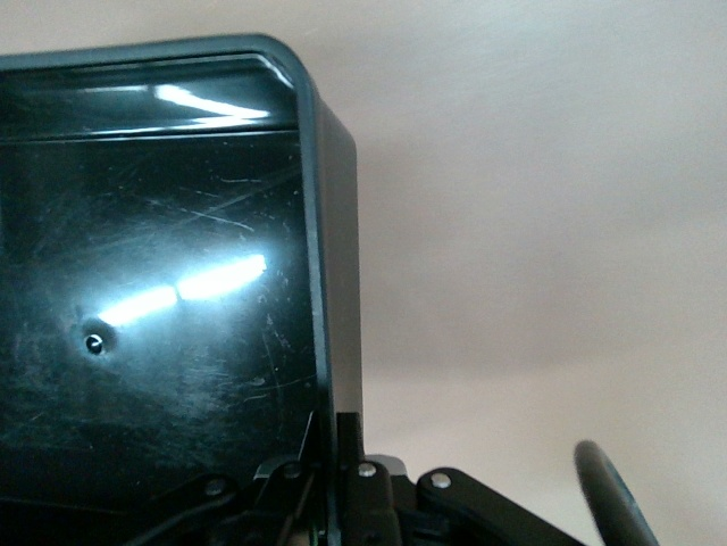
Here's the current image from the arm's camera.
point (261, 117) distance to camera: 18.9 centimeters
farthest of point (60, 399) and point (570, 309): point (570, 309)
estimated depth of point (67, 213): 22.0 centimeters
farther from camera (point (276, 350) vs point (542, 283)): point (542, 283)
